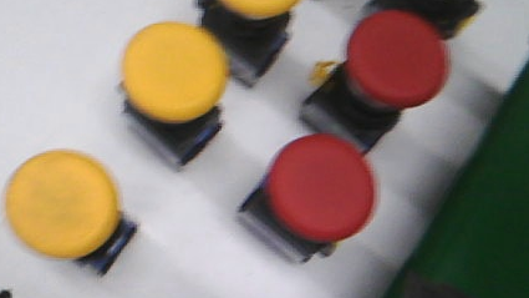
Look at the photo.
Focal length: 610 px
If the red mushroom-shaped push button at column 397, row 62 gets towed away from the middle of the image, which side goes last, right or left?
A. left
B. right
A
Would a robot be mistaken if it reported that the red mushroom-shaped push button at column 397, row 62 appears left of the yellow cap at column 62, row 201 in the camera image?
A. yes
B. no
A
If the yellow button at column 173, row 60 slid into the yellow cap at column 62, row 201, which way would the yellow cap at column 62, row 201 get knocked from the camera's view, right or left?
A. right
B. left
B
Scrolling through this picture from its upper end, which of the yellow cap at column 62, row 201 or the yellow button at column 173, row 60 do you come across first?
A. the yellow button
B. the yellow cap
A
